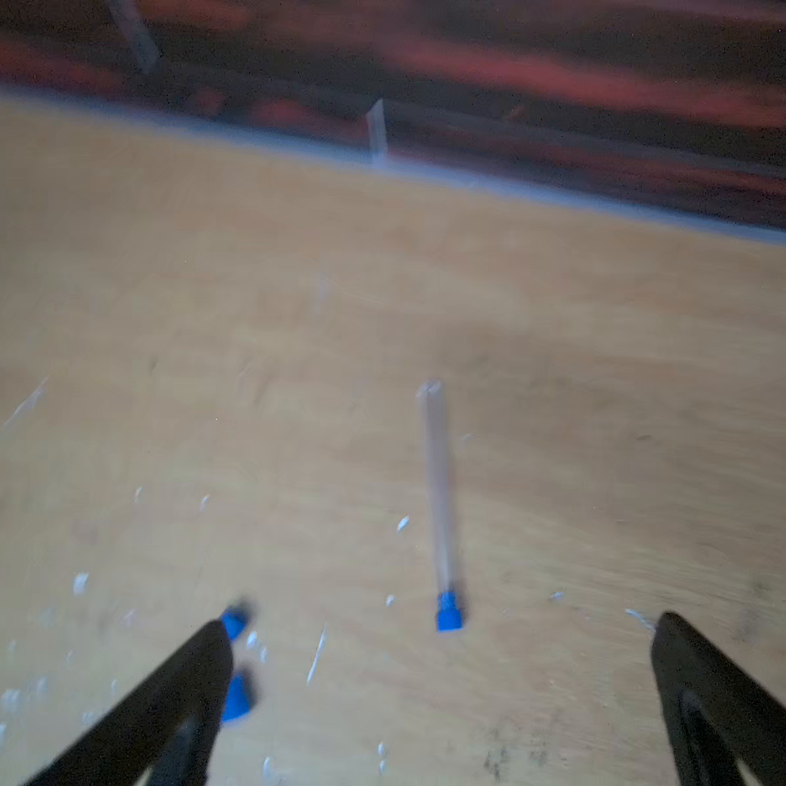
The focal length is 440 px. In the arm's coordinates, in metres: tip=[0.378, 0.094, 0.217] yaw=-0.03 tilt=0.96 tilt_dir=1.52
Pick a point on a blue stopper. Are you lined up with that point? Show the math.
Blue stopper: at (449, 612)
Where the gripper would land if lowered vertically: (423, 643)
Gap right in the picture ≈ 0.016 m
Gap up in the picture ≈ 0.015 m
Picture right, in the arm's axes = (cos(yaw), sin(yaw)) = (cos(-0.03), sin(-0.03)) = (1.000, -0.030)
Picture up, in the arm's axes = (-sin(yaw), cos(yaw)) = (0.030, 1.000)
Move = gap right × picture right + gap up × picture up = 0.016 × (1.000, -0.030) + 0.015 × (0.030, 1.000) = (0.016, 0.015) m
Target = tip + move = (0.378, 0.094) + (0.016, 0.015) = (0.394, 0.109) m
Distance to move = √(0.016² + 0.015²) = 0.022 m
Lined up (within 0.02 m)? 0.022 ≥ 0.02, so no
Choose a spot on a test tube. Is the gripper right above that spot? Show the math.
Test tube: at (431, 391)
Where the gripper would land if lowered vertically: (423, 643)
Gap right in the picture ≈ 0.004 m
Gap up in the picture ≈ 0.161 m
Picture right, in the arm's axes = (cos(yaw), sin(yaw)) = (cos(-0.03), sin(-0.03)) = (1.000, -0.030)
Picture up, in the arm's axes = (-sin(yaw), cos(yaw)) = (0.030, 1.000)
Move = gap right × picture right + gap up × picture up = 0.004 × (1.000, -0.030) + 0.161 × (0.030, 1.000) = (0.009, 0.161) m
Target = tip + move = (0.378, 0.094) + (0.009, 0.161) = (0.387, 0.255) m
Distance to move = √(0.009² + 0.161²) = 0.161 m
Lined up (within 0.02 m)? 0.161 ≥ 0.02, so no
